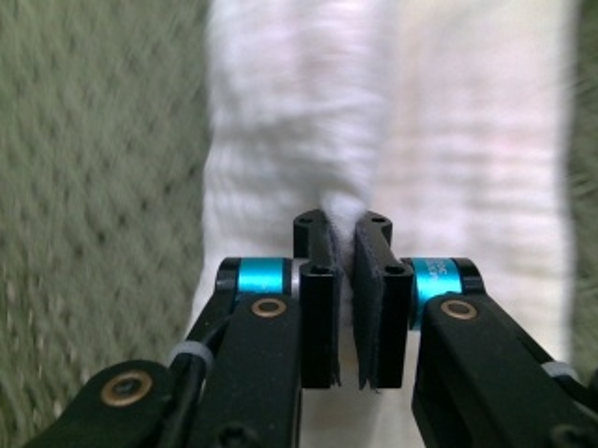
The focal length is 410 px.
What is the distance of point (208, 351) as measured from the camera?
6.6 centimetres

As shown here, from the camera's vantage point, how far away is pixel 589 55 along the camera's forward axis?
0.385 feet

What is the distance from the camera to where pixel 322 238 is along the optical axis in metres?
0.09

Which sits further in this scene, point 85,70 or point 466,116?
point 85,70

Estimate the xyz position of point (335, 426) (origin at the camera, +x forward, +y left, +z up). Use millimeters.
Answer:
(99, -9, -50)

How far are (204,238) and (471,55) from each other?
100 mm

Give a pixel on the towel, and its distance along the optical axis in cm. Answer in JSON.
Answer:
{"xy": [466, 140], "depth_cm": 11.9}

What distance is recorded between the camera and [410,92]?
0.353 feet

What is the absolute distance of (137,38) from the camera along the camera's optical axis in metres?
0.15

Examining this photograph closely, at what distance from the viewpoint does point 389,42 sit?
104 mm

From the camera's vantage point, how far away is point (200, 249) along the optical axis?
0.453 feet

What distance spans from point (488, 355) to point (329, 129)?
62mm

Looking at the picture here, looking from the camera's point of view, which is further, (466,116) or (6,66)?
(6,66)

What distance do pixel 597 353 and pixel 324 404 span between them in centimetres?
7.8

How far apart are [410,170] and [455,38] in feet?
0.15

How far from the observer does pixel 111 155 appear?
5.81 inches

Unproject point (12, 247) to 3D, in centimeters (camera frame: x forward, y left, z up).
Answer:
(15.2, 10.8, -0.9)

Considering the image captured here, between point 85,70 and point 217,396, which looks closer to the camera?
point 217,396
